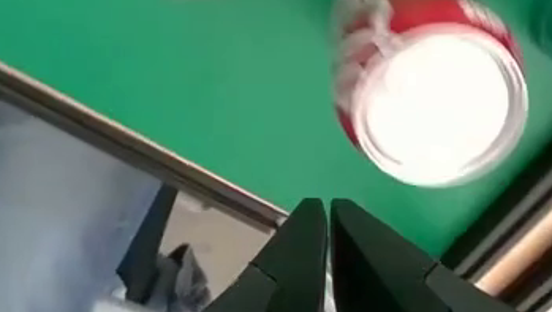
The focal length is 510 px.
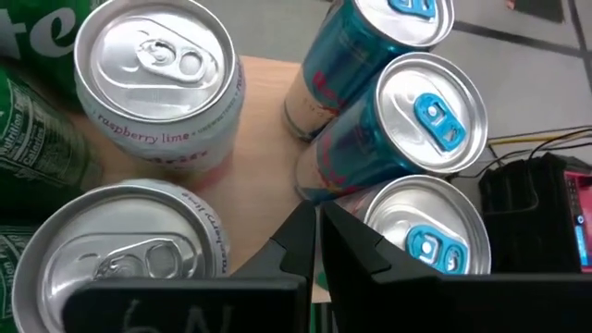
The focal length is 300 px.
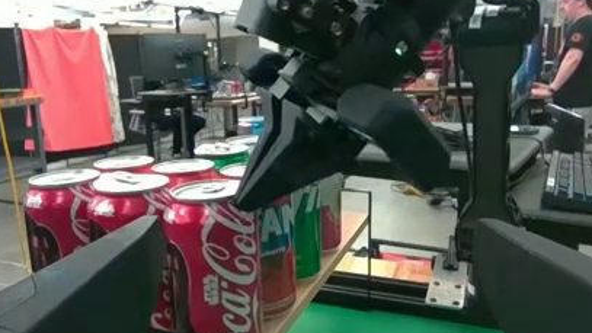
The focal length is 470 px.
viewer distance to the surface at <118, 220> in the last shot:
32 cm
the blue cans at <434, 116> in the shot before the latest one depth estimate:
12 cm
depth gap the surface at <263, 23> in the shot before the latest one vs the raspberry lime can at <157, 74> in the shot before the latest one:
133 cm
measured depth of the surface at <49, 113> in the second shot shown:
14 cm
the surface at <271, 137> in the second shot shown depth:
24 cm
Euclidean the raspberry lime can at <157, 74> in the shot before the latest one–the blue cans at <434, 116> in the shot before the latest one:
11 cm
